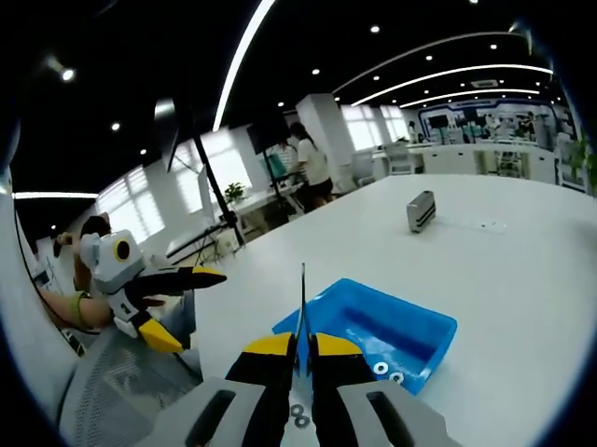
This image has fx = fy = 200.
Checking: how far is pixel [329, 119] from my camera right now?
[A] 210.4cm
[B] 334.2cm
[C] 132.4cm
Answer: B
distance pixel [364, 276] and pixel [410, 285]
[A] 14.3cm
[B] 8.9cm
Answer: B
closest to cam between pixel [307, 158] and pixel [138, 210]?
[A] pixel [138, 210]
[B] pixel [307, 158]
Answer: B
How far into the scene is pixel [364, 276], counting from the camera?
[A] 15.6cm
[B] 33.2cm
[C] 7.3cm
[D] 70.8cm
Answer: B
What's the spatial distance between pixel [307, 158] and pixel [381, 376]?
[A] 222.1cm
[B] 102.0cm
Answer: A
